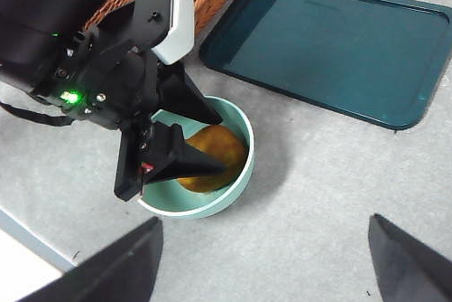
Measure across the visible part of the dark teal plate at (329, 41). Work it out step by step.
Real span ≈ 26.8 cm
Edge pixels: (229, 7), (441, 75)
Span in the image = sqrt((441 - 229)^2 + (75 - 7)^2) = 223 px
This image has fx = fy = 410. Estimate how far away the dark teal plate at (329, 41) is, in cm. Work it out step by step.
Distance from the camera = focal length * real span / span in the image = 410 * 26.8 / 223 = 49.3 cm
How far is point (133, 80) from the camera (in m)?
0.296
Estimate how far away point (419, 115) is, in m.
0.385
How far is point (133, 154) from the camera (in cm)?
30.1
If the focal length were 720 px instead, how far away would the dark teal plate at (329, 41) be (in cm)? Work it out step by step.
Distance from the camera = focal length * real span / span in the image = 720 * 26.8 / 223 = 86.5 cm
